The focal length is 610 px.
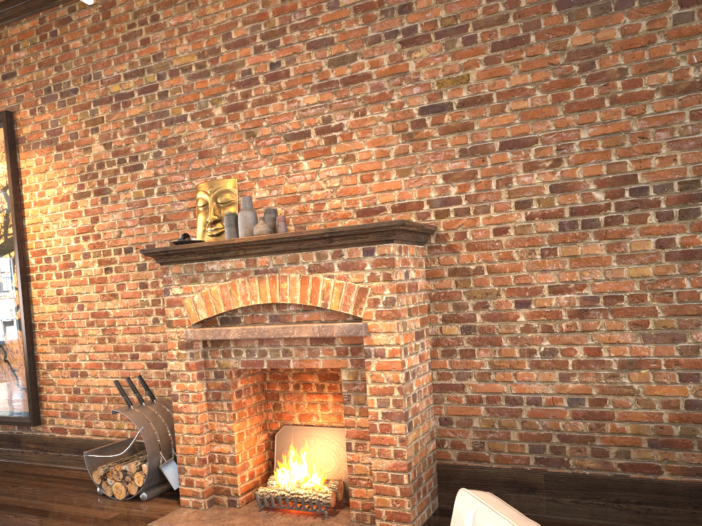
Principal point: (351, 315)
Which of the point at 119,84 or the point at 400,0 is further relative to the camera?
the point at 119,84

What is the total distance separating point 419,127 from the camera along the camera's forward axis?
4.03 m

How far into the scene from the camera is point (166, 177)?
5.00 m

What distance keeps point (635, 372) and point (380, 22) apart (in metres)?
2.79

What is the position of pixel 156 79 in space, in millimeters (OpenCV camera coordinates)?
(-1590, -1930, 4973)

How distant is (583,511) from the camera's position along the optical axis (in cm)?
373

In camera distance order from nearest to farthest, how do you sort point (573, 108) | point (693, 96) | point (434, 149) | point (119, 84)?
point (693, 96), point (573, 108), point (434, 149), point (119, 84)

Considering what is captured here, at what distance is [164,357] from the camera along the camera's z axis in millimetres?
5146

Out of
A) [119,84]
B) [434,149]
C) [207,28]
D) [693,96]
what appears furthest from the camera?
[119,84]

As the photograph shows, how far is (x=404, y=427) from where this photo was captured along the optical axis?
3.64 meters

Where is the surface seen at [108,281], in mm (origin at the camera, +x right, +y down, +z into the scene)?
(-2139, -298, 5367)

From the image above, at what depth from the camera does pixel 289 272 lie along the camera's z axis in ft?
12.8

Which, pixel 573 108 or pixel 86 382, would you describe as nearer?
pixel 573 108

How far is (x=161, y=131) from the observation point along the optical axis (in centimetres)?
499

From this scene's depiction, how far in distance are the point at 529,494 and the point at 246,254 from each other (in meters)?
2.40

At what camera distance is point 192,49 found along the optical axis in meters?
4.79

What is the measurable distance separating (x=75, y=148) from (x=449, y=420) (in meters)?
4.05

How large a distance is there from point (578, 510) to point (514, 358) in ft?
3.29

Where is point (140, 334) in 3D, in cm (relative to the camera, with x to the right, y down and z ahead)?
(-181, 17, 524)

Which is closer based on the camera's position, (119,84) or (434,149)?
(434,149)

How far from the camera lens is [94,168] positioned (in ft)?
17.5

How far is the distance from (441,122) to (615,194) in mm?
1182

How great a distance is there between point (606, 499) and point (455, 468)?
0.94 metres
